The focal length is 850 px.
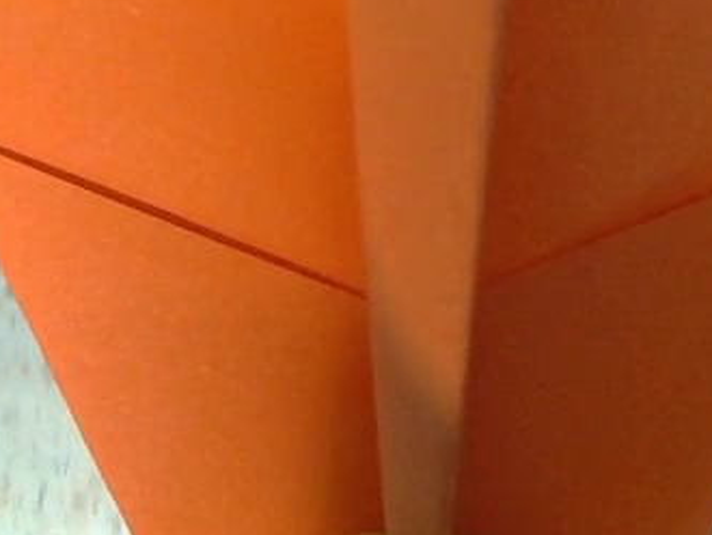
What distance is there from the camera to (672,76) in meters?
0.080

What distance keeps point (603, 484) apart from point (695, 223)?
29 mm

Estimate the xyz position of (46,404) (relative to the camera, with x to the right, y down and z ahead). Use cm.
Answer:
(-5.2, 2.3, 14.4)

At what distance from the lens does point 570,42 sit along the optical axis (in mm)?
78

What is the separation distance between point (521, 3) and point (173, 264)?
0.138 ft

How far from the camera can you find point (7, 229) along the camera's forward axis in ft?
0.284

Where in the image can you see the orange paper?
(441, 175)

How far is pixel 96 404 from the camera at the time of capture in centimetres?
9.2

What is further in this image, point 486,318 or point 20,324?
point 20,324

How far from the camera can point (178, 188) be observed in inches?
3.31

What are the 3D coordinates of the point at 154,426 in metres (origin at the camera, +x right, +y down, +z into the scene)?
(-0.022, 0.017, 0.092)

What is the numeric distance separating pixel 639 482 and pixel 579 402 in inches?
0.50

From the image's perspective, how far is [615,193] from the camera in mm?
81

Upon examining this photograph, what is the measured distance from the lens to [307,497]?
9.3cm

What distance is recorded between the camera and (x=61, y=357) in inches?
3.55

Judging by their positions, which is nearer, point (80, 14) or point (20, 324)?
point (80, 14)
